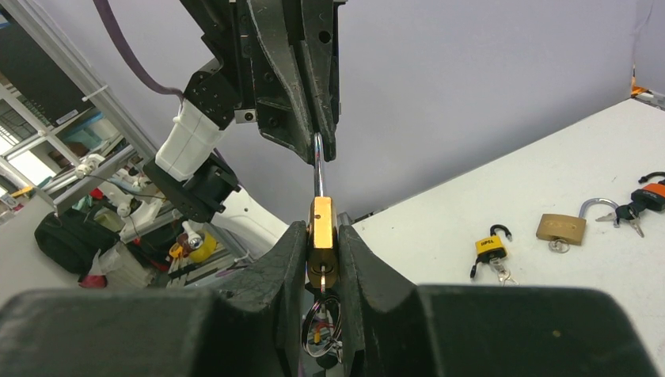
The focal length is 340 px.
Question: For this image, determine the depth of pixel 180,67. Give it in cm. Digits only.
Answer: 64.8

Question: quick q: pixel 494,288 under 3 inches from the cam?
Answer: Yep

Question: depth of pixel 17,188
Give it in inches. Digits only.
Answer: 90.5

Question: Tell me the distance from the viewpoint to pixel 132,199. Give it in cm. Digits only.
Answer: 137.4

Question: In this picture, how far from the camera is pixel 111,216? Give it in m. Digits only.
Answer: 2.066

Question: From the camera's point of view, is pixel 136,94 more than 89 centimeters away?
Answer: Nope

